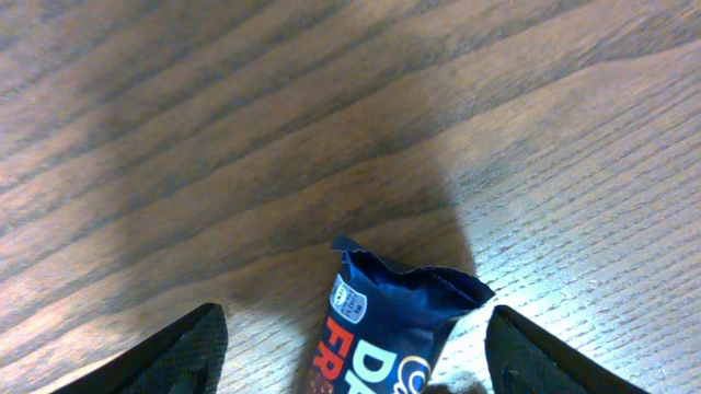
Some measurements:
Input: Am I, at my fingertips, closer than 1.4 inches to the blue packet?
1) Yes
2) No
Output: 1
